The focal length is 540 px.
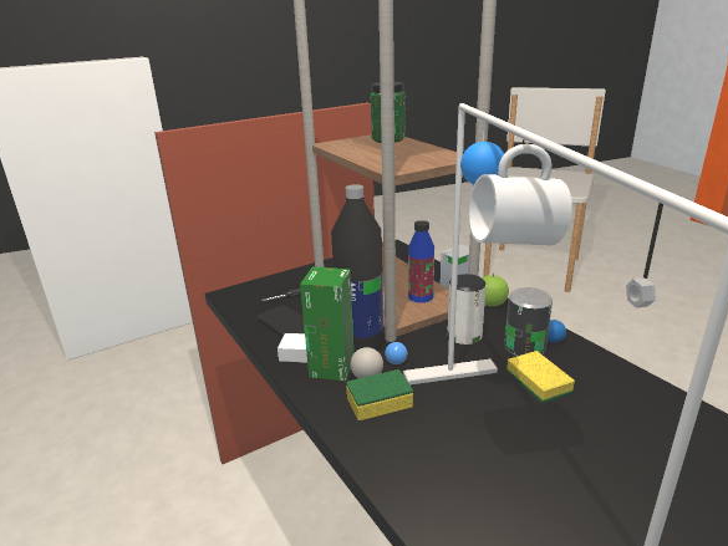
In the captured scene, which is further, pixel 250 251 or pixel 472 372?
pixel 250 251

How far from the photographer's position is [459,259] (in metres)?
1.186

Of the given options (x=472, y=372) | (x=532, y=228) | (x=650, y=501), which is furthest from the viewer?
(x=472, y=372)

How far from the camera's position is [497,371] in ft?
3.107

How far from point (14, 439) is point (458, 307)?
1.603 m

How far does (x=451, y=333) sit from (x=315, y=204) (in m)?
0.474

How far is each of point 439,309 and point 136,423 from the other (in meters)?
1.234

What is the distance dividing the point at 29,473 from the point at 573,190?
2.314m

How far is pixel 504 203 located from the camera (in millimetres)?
574

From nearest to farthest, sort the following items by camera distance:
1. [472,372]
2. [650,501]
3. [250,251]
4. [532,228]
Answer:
[532,228]
[650,501]
[472,372]
[250,251]

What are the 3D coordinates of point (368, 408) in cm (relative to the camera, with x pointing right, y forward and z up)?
(0.8, 84.5, -21.1)

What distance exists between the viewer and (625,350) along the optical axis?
83.22 inches

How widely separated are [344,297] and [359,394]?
0.516 ft

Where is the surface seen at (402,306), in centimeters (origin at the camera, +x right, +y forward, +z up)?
(8.1, 113.8, -7.0)

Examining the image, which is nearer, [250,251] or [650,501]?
[650,501]

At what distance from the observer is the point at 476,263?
108.6 cm

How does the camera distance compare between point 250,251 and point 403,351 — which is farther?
point 250,251

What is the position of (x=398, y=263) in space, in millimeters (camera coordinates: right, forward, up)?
(85, 1332, 24)

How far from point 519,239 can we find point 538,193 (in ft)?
0.174

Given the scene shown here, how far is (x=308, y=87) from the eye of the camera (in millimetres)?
1110

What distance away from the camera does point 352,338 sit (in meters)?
0.974

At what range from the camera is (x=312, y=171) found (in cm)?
118.4

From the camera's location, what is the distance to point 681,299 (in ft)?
8.052
